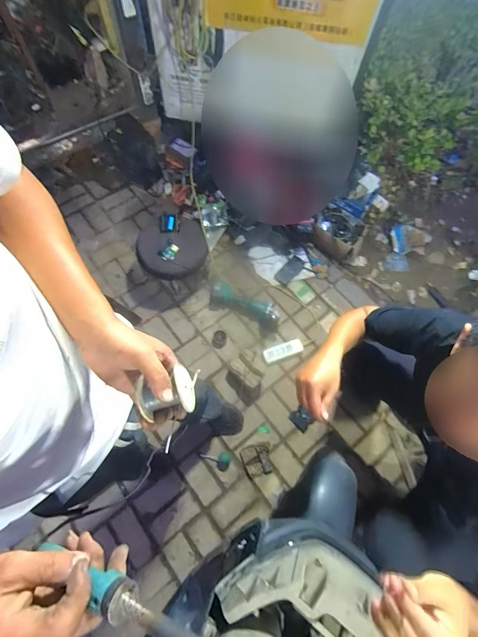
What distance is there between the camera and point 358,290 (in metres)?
1.56

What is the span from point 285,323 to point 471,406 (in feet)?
3.34

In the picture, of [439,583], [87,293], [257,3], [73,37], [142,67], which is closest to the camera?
[87,293]

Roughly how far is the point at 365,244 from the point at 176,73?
1.22m

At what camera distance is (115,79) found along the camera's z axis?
61.90 inches

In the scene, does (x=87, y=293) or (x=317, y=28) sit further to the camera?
(x=317, y=28)

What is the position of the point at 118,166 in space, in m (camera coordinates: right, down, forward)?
(-0.700, -0.886, 1.813)

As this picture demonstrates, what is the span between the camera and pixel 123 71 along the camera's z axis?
1.52 metres

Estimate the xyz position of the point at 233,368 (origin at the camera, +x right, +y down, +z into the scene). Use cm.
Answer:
(-2.4, 21.3, 132.2)

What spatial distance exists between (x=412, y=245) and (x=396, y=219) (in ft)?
0.59

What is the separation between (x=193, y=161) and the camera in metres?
1.71

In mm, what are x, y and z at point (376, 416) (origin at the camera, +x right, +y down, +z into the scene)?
(564, 404, 1282)

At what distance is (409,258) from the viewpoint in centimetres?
165.7

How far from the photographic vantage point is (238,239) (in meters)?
1.63

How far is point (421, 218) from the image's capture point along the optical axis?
1750mm

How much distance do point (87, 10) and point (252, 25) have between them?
77.5 cm

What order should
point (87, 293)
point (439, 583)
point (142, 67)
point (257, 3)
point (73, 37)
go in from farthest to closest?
point (73, 37)
point (142, 67)
point (257, 3)
point (439, 583)
point (87, 293)

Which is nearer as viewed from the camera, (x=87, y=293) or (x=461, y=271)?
(x=87, y=293)

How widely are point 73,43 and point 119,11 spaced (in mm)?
520

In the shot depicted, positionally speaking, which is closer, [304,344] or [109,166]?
[304,344]

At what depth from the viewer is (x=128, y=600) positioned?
23.4 cm

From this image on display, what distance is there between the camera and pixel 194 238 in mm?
1387

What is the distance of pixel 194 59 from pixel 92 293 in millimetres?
1275
